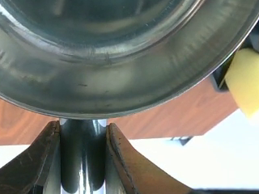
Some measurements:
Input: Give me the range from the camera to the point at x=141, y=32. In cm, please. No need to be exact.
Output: 13 centimeters.
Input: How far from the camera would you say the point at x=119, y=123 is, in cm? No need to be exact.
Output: 60 centimeters.
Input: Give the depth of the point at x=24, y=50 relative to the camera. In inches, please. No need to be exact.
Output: 5 inches.
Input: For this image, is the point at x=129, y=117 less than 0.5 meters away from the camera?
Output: No.
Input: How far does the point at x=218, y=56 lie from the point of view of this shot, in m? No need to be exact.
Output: 0.12 meters.
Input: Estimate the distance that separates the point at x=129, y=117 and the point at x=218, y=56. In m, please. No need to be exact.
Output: 0.48 meters.
